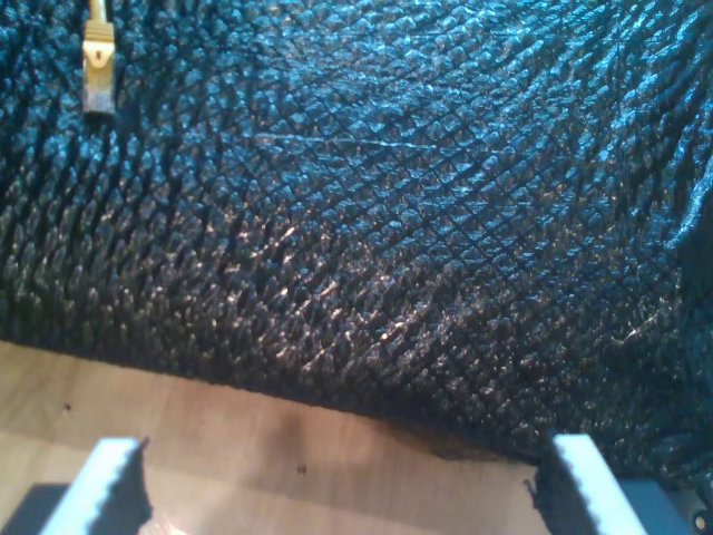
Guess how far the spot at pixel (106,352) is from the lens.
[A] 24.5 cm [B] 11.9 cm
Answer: A
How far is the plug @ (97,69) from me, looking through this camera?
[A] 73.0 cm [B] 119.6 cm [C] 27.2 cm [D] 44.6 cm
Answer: C
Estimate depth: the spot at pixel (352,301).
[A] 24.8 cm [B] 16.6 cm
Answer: A
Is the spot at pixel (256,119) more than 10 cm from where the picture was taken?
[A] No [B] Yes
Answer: B
